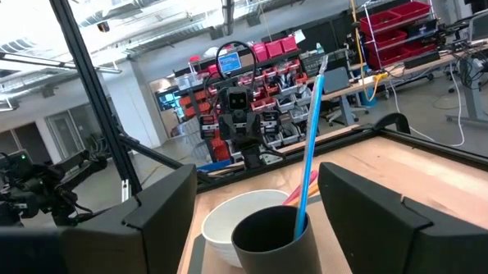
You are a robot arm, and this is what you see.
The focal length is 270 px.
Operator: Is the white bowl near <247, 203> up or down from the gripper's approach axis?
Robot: down
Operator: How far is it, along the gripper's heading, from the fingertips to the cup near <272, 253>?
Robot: 7.2 centimeters
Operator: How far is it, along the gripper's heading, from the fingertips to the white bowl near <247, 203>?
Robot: 30.4 centimeters
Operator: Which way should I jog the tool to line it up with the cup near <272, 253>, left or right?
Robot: right
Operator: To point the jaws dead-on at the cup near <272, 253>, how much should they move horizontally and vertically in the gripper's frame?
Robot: right: 2.4 centimeters, then down: 11.8 centimeters
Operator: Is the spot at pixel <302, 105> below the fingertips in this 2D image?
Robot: no
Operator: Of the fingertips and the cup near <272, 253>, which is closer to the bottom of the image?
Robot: the cup near <272, 253>
